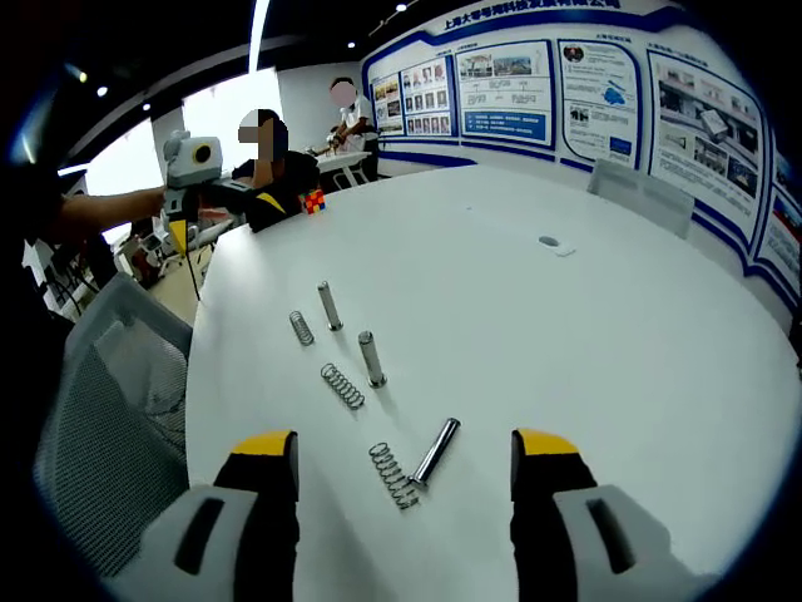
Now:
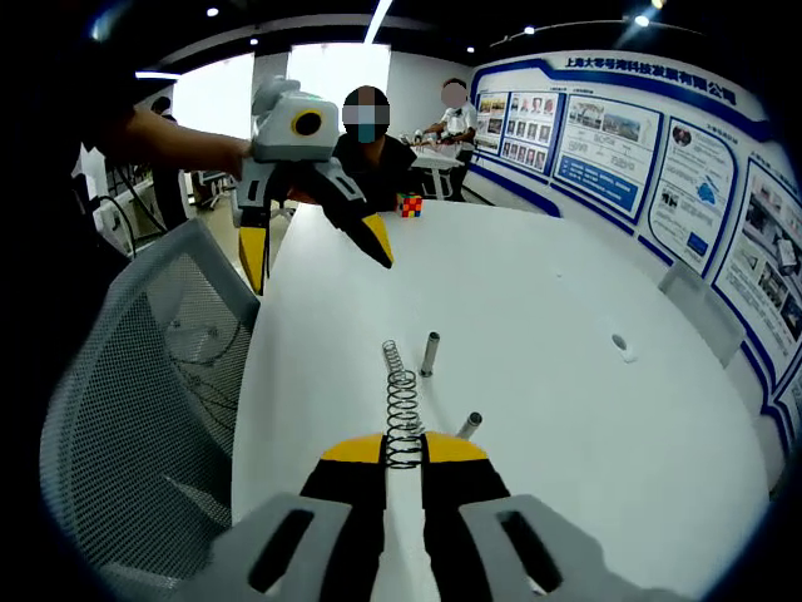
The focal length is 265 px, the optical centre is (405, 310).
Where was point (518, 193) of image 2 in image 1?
[433, 163]
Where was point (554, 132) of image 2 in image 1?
[450, 94]
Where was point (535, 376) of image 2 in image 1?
[454, 296]
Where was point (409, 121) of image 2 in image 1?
[311, 132]
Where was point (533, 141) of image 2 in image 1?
[433, 109]
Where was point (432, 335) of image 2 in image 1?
[322, 285]
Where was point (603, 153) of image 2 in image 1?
[502, 96]
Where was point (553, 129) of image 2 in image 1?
[448, 92]
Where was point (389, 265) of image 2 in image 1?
moved
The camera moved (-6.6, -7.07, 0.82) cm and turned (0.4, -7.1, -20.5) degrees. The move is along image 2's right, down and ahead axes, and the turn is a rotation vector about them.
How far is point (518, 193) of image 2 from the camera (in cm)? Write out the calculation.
Same point in image 1: (433, 163)
Lens distortion: too large to triangulate
Depth by eye: about 298.7 cm
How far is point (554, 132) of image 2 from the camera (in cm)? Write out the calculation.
Same point in image 1: (450, 94)
Lens distortion: too large to triangulate
Depth by eye: about 208.0 cm
